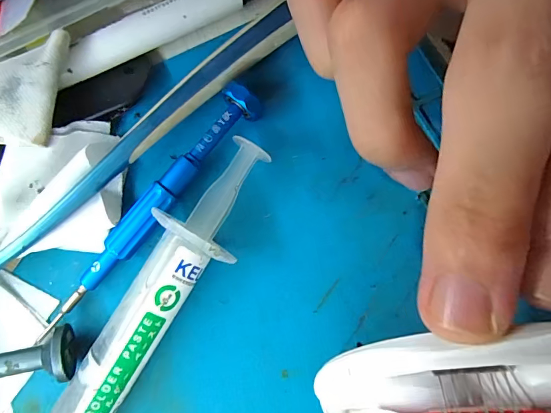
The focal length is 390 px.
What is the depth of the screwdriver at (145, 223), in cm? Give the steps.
Edge pixels: (257, 100), (36, 342)
Real size across the line of sight ≈ 11.6 cm
Size in pixels = √((257 − 36)² + (342 − 100)²) = 328 px
Distance from the camera = focal length × real size ÷ size in pixels = 390 × 11.6 ÷ 328 = 13.8 cm
